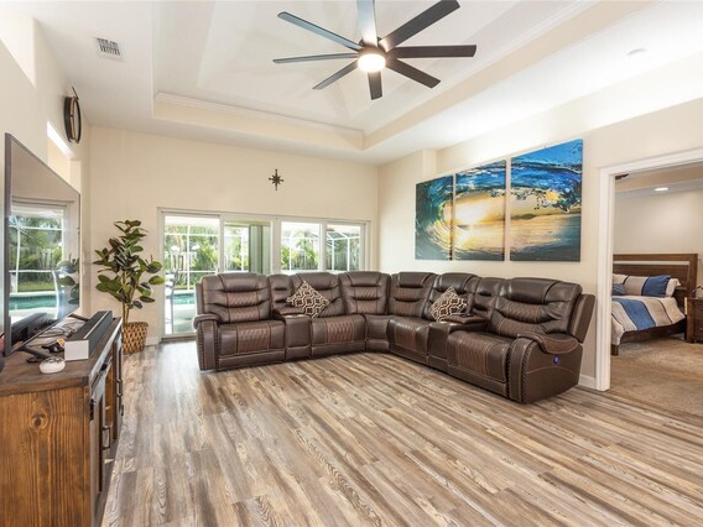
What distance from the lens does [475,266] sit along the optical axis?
4988 mm

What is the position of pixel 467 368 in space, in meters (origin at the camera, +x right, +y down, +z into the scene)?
(1.11, 1.01, 3.58)

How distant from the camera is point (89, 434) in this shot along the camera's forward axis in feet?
4.73

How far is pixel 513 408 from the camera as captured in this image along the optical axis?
10.0ft

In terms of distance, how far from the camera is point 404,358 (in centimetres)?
457

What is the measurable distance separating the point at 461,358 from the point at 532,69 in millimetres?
2728

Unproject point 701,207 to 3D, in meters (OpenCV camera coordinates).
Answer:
(5.50, -0.88, 5.83)

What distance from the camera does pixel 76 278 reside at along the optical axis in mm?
2633

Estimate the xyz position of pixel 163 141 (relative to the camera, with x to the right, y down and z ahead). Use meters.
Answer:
(-2.68, -1.74, 5.35)

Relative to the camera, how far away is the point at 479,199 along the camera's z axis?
16.0ft

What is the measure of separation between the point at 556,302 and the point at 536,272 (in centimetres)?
75

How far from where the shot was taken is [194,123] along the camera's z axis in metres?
4.86

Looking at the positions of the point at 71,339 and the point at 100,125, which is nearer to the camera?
the point at 71,339

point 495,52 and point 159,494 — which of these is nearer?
point 159,494

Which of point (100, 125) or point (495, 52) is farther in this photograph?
point (100, 125)

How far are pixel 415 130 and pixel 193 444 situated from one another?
170 inches

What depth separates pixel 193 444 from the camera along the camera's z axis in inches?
97.3

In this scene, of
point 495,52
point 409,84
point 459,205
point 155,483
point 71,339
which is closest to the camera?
point 71,339

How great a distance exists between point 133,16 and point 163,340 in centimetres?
416

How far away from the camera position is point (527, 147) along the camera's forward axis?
14.4 ft

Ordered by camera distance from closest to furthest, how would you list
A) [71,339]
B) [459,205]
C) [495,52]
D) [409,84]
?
[71,339], [495,52], [409,84], [459,205]

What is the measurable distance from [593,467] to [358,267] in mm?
5252

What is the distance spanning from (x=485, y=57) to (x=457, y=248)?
2.42 metres
